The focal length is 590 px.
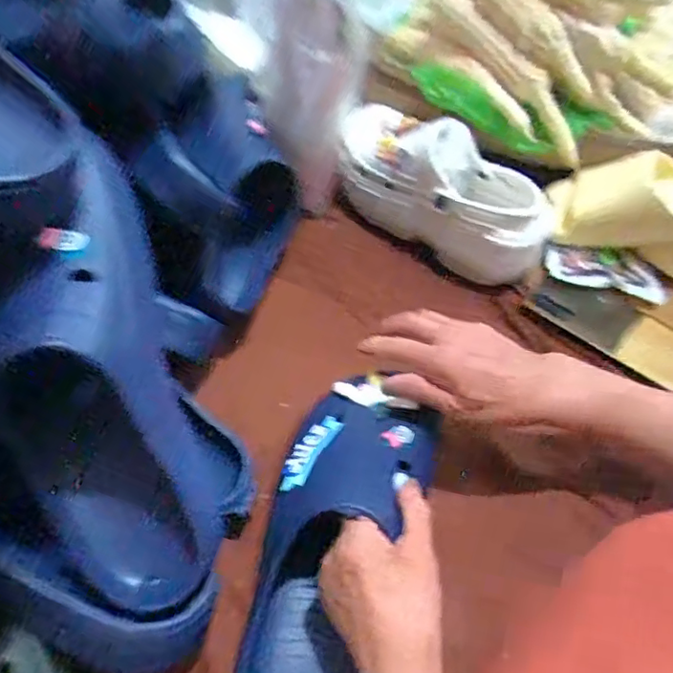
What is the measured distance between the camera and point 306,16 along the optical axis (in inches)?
18.58

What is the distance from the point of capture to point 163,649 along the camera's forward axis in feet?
1.193

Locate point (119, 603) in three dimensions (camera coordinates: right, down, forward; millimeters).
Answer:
(-130, 161, 355)

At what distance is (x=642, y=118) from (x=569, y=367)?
0.378m

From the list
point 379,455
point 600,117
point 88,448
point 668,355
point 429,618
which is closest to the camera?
point 429,618

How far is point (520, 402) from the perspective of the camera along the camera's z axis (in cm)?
40.8

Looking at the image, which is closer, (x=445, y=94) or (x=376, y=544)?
(x=376, y=544)

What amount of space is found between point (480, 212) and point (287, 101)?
0.685 ft

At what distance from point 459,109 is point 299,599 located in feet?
1.562

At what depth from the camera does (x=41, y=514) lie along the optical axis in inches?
13.90

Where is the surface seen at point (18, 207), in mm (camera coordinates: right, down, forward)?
(-167, -67, 310)

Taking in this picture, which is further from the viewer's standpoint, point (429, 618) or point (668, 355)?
point (668, 355)

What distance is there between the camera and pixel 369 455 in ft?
1.397

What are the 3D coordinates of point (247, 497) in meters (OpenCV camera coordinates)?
(-0.065, 0.118, 0.433)

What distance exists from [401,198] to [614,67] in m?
0.273

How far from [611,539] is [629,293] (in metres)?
0.322

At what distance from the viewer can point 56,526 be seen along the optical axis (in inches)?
14.01

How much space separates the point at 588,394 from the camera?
0.416 meters

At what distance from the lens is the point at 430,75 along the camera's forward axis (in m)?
0.613

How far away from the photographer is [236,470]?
0.435 metres

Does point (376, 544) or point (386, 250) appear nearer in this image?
point (376, 544)

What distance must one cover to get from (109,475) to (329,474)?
14.6 cm

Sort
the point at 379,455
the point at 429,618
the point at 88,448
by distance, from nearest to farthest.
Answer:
the point at 429,618 → the point at 88,448 → the point at 379,455
